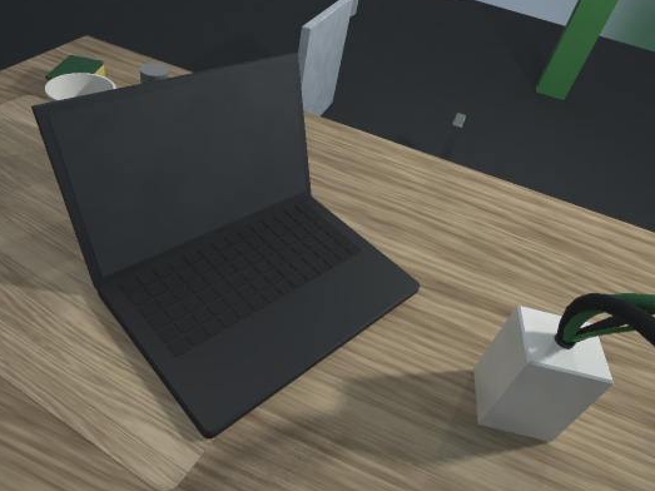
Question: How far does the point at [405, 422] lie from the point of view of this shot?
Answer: 0.476m

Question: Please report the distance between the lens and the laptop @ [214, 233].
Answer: 0.591m

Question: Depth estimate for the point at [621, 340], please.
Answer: 0.610m

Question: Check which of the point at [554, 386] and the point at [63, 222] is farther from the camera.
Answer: the point at [63, 222]

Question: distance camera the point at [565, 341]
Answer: 0.431m

